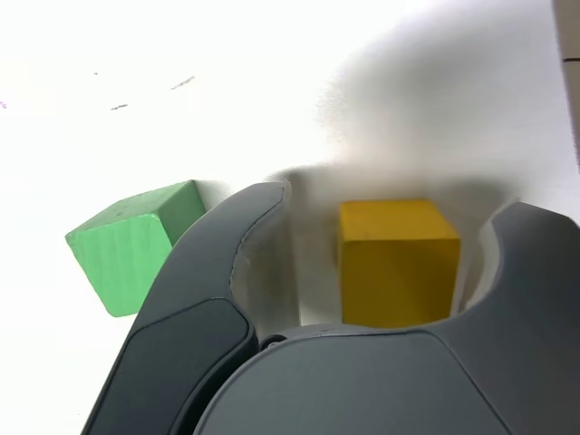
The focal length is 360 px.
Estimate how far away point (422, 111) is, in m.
0.143
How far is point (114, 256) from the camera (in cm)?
13.4
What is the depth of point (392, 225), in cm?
13.3
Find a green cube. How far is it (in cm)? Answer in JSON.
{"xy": [137, 246], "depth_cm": 13.2}
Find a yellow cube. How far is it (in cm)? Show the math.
Location: (398, 264)
Endpoints: (338, 263), (458, 263)
Size in pixels = 458 − 338 = 120 px
Real size ≈ 4.2 cm
Distance = focal length × real size / size in pixels = 360 × 4.2 / 120 = 12.6 cm
